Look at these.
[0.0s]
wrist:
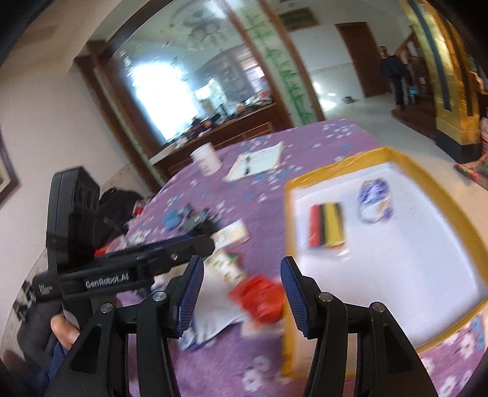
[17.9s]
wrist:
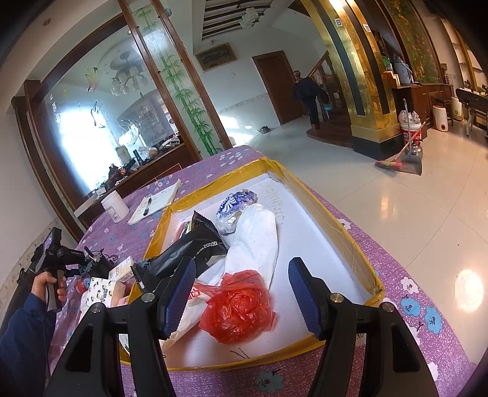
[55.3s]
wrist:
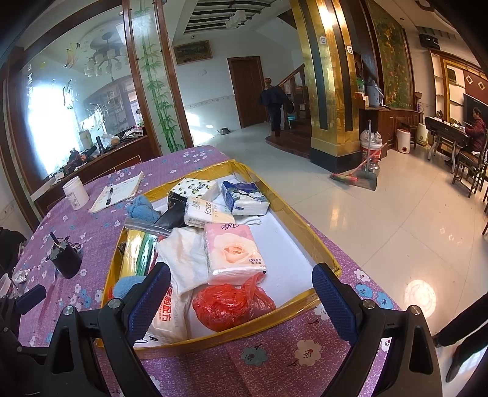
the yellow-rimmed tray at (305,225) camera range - 17.8 cm.
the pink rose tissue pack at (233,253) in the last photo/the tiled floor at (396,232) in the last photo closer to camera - The pink rose tissue pack.
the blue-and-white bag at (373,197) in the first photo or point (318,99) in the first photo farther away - Point (318,99) in the first photo.
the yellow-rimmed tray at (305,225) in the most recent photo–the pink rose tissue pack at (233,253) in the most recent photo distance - 7.6 cm.
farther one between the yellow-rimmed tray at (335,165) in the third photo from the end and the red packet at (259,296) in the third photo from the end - The yellow-rimmed tray.
